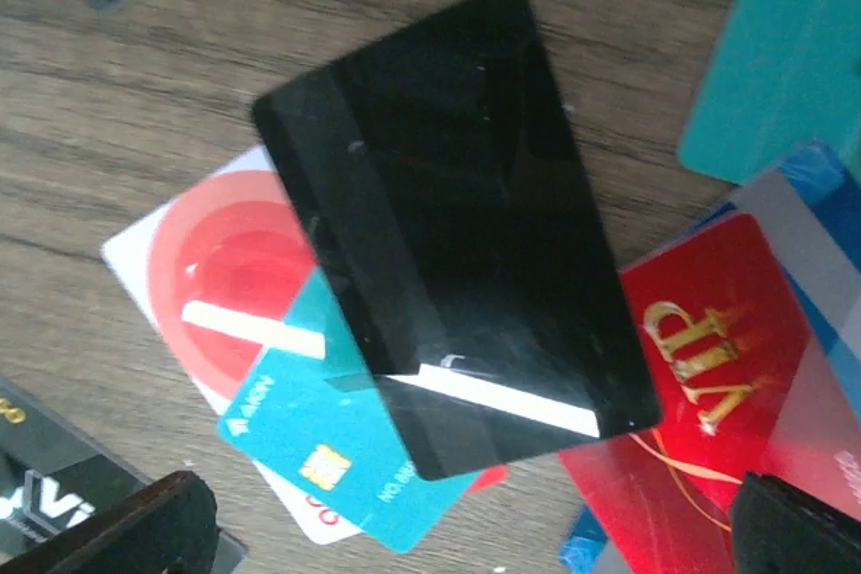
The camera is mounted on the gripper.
Prompt: If someone pokes the right side of the black VIP card at (426, 156) from the camera's perspective, does it slide closer or farther with respect to the teal card at (784, 85)?
Options: closer | farther
Response: farther

Prompt: Suppose a bug flipped the camera feed horizontally. Would the teal card at (784, 85) then show up to the right or left of the black VIP card at (426, 156)?
Options: left | right
Response: left

